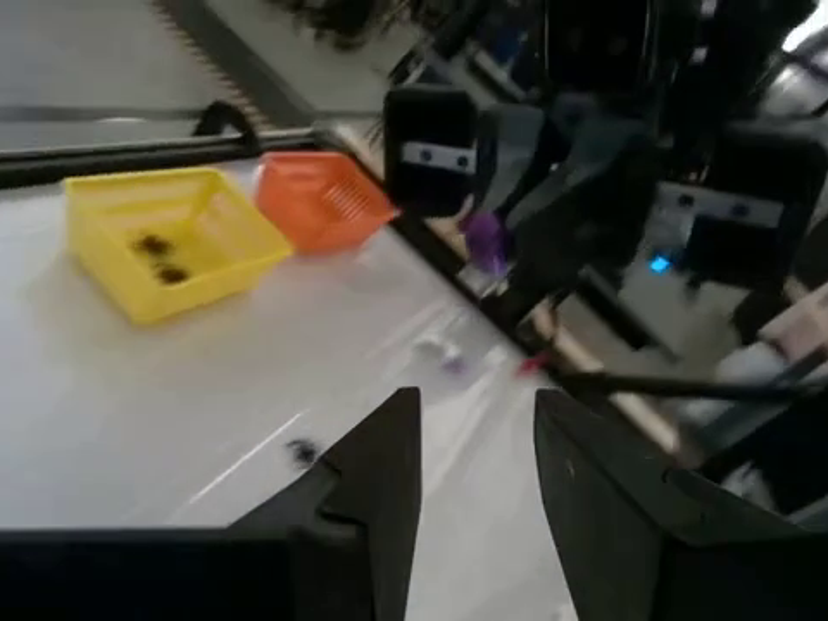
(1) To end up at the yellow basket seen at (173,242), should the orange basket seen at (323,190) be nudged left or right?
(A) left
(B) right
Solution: A
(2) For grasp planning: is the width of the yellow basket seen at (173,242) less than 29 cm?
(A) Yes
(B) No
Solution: A
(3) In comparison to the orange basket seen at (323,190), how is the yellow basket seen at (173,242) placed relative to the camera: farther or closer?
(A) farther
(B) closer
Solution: B
